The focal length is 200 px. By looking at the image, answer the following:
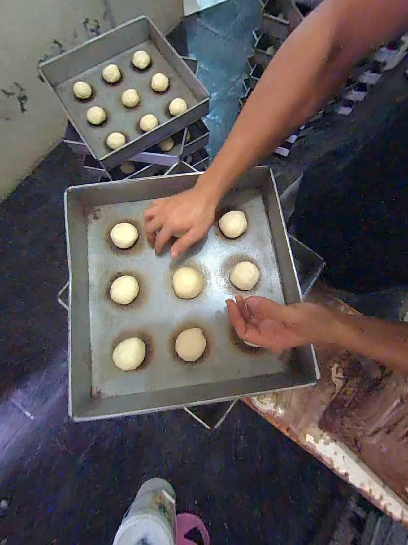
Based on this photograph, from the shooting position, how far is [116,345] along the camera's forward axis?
1.267 feet

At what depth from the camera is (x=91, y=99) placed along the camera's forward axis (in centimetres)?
71.9

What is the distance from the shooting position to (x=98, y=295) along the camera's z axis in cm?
41.4

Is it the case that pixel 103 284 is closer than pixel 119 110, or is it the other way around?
pixel 103 284

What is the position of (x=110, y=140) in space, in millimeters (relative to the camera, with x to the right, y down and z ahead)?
(-307, -432, 668)

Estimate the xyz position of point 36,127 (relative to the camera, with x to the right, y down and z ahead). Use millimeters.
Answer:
(-1168, -1010, 1421)

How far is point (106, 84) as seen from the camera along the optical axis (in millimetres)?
723

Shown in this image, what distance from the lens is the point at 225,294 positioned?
420 millimetres

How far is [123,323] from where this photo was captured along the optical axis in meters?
0.404

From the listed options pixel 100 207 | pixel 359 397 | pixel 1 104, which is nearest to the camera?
pixel 100 207

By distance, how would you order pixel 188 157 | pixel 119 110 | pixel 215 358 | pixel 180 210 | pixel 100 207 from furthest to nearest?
1. pixel 188 157
2. pixel 119 110
3. pixel 100 207
4. pixel 215 358
5. pixel 180 210

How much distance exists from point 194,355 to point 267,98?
0.422 meters

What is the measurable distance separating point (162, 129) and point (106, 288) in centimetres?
55.0

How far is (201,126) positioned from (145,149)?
9.19 inches

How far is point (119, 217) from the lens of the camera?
44.4cm

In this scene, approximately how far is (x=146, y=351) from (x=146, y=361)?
17 mm

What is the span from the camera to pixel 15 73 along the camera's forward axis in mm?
1232

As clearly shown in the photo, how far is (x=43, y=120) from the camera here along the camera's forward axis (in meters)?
1.411

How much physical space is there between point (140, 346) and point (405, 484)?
722 mm

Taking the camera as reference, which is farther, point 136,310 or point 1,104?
point 1,104

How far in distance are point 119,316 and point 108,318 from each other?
0.065 ft

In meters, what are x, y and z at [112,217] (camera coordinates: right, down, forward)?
(-0.200, -0.121, 0.445)

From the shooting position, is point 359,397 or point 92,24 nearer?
point 359,397
